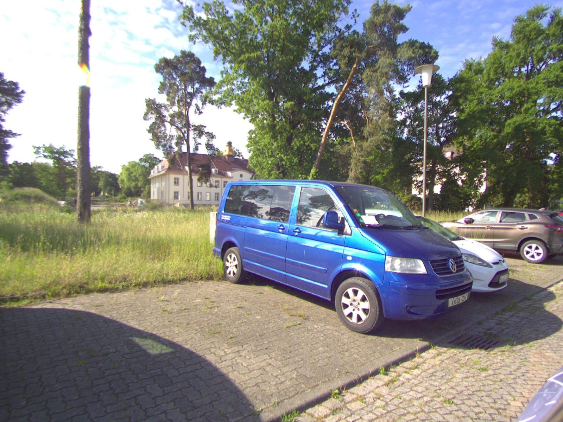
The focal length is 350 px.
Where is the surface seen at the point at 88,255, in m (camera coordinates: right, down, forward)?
(-3.72, 0.83, 6.71)

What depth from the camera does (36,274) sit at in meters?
5.75

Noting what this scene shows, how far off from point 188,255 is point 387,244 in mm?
4501

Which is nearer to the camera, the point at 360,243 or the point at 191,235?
the point at 360,243

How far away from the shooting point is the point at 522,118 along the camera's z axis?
140 feet

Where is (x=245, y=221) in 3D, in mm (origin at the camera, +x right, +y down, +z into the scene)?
(-664, 188, 6423)

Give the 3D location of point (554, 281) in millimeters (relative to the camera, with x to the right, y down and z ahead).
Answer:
(5960, 1487, 7696)

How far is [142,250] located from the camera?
320 inches

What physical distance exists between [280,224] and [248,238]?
899 mm

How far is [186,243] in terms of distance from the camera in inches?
319

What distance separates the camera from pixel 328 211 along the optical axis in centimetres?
507

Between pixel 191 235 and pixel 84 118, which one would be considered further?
pixel 84 118

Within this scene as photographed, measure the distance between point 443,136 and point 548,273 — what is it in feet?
132

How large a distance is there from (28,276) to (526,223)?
12.7 meters

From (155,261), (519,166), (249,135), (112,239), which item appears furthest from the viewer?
(519,166)

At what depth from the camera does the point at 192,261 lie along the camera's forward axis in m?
7.42

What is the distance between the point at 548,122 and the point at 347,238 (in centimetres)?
4788

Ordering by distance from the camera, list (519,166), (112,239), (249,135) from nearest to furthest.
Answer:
(112,239)
(249,135)
(519,166)

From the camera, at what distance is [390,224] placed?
464cm

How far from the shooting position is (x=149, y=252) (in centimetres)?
817

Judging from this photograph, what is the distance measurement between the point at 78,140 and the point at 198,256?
9054 mm

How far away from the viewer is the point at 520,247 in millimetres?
10845

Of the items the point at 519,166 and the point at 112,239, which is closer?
the point at 112,239
